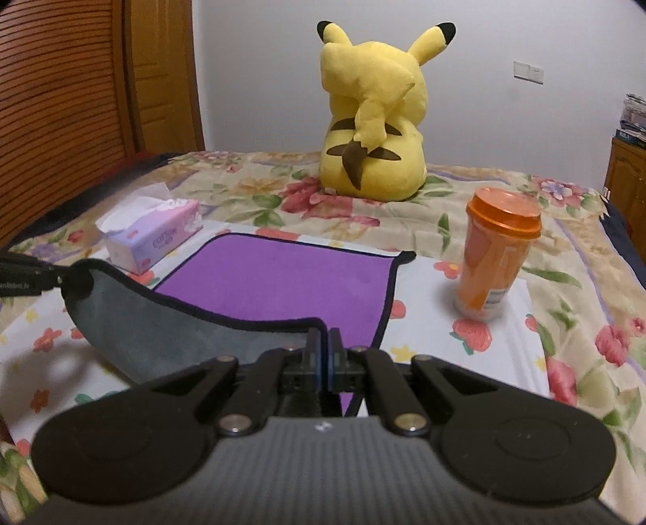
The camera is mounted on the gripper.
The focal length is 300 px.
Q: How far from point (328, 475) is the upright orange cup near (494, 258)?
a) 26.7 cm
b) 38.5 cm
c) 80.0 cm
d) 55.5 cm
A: a
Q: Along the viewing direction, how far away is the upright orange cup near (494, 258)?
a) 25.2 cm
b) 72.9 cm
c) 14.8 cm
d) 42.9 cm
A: a
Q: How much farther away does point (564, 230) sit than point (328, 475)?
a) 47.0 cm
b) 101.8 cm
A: a
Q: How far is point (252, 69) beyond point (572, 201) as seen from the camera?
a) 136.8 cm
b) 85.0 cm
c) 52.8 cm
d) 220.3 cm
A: b
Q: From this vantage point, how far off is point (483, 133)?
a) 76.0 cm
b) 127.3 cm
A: b
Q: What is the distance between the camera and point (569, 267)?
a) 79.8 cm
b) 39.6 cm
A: b
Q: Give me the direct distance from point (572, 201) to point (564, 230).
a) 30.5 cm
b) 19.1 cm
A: b
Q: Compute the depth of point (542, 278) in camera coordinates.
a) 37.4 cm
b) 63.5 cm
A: a
